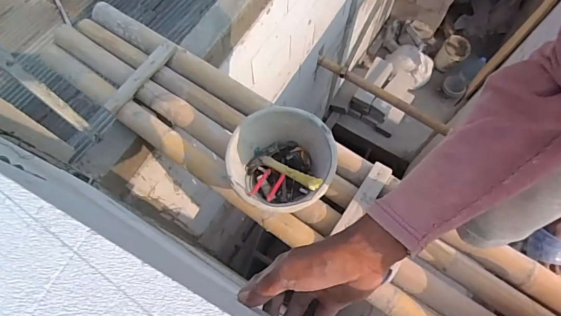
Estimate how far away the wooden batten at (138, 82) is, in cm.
113.9
